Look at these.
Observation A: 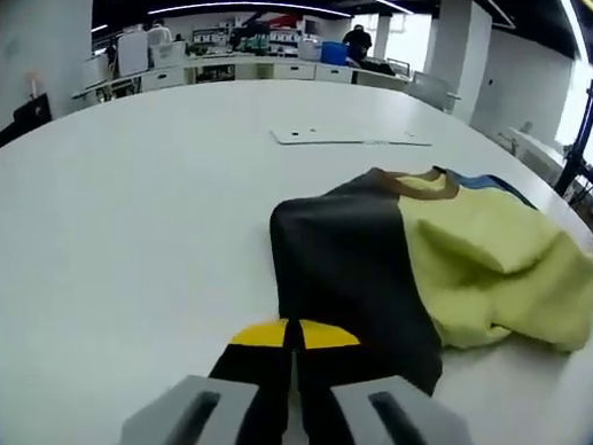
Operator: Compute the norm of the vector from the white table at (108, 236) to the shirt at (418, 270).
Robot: 22.4 centimetres.
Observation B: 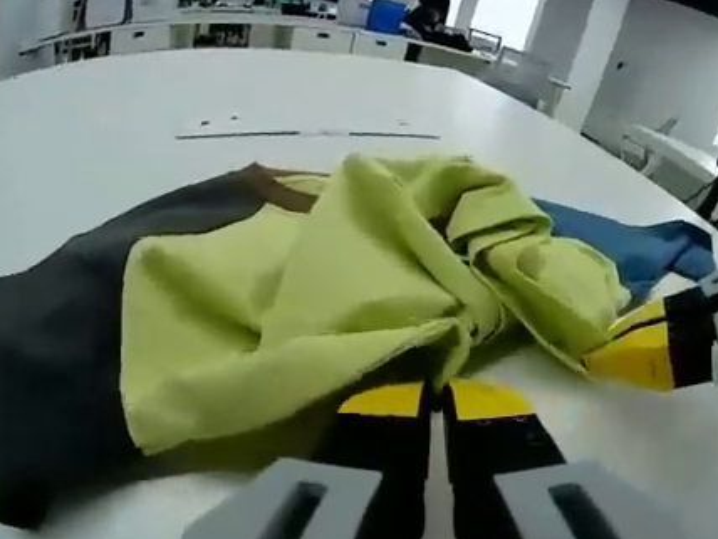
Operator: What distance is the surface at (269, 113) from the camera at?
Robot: 36.3 centimetres.
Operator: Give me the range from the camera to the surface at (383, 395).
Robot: 10.1 centimetres.
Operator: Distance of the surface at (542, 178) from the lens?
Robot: 35.2 centimetres.
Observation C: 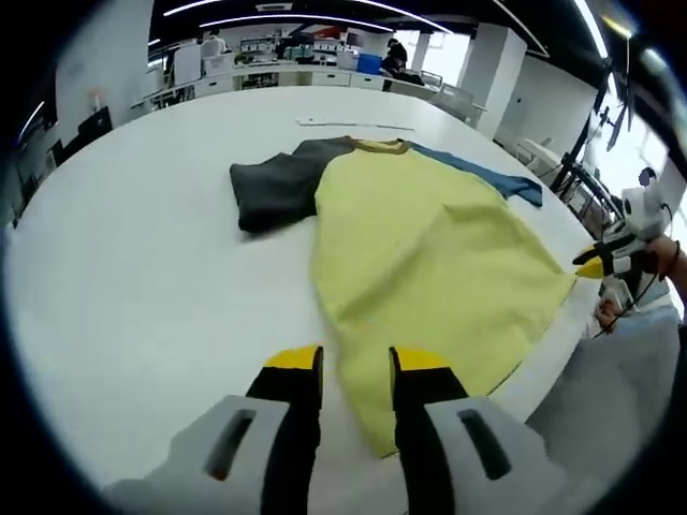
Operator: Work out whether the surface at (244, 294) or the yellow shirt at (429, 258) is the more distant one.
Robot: The yellow shirt at (429, 258).
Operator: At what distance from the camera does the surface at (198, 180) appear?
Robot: 24.4 centimetres.
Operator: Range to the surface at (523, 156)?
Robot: 211.0 centimetres.
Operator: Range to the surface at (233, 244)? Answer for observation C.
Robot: 18.8 centimetres.
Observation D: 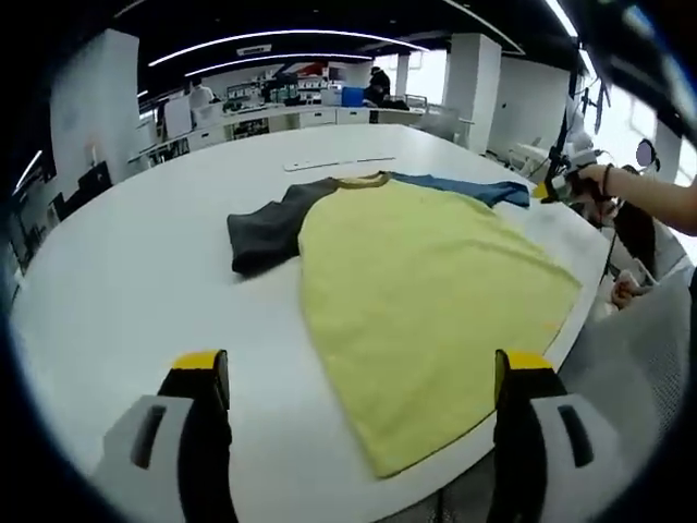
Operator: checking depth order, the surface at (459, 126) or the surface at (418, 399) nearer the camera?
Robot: The surface at (418, 399).
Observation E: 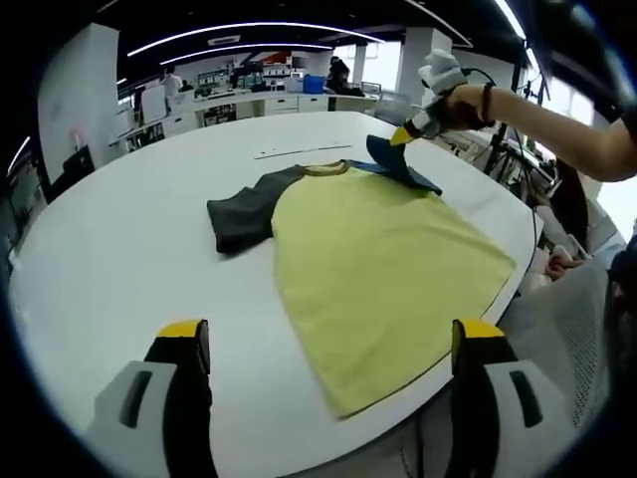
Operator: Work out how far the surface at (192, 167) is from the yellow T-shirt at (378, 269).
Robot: 51.9 centimetres.
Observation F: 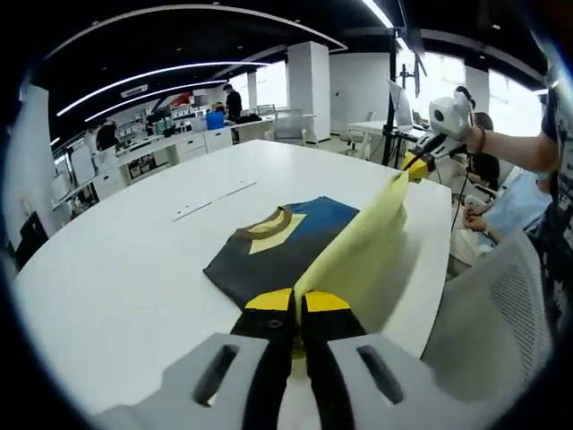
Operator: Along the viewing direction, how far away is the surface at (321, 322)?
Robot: 7.7 centimetres.
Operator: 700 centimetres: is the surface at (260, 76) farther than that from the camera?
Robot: Nope.
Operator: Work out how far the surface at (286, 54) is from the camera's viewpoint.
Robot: 388.2 centimetres.
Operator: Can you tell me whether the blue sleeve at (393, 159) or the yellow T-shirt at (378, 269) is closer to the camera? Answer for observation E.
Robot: The yellow T-shirt.
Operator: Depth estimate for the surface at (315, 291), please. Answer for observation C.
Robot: 17.3 centimetres.
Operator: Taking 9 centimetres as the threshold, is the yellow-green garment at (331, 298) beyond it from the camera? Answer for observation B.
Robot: Yep.
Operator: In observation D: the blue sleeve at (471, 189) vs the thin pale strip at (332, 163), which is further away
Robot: The thin pale strip.
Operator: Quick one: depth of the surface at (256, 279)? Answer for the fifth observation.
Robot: 23.1 centimetres.
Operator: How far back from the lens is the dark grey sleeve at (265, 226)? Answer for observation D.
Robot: 27.1 centimetres.
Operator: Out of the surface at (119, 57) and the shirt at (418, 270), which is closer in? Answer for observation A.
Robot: The shirt at (418, 270).
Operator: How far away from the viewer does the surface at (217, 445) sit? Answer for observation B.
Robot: 10.6 centimetres.
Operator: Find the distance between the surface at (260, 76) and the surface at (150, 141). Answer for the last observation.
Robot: 381.2 centimetres.
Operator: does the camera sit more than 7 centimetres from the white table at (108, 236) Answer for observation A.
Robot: Yep.
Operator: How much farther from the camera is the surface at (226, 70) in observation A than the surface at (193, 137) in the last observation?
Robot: 164.3 centimetres.
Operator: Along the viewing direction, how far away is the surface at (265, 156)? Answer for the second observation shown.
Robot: 28.1 centimetres.
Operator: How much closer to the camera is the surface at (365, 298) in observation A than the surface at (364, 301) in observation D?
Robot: 9.5 centimetres.
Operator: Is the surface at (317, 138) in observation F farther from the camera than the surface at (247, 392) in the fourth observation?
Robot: Yep.
